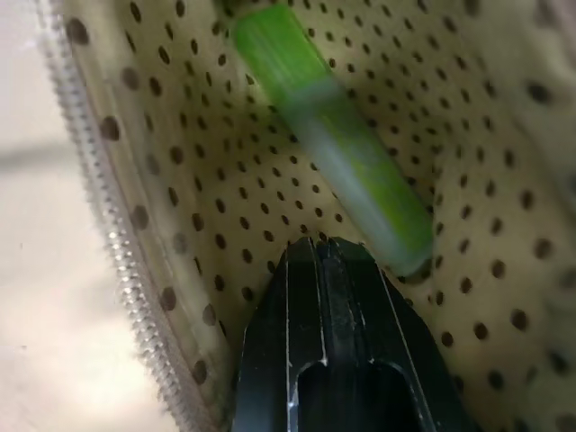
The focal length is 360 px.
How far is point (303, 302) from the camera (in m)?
0.066
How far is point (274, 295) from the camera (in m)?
0.069
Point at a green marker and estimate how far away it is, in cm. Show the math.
Position in the image: (297, 80)
Opposite edges: (310, 157), (364, 120)
Apparent size = √((364 − 310)² + (157 − 120)²) = 65 px
Real size ≈ 2.2 cm
Depth = focal length × real size / apparent size = 360 × 2.2 / 65 = 12.2 cm
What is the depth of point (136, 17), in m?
0.062
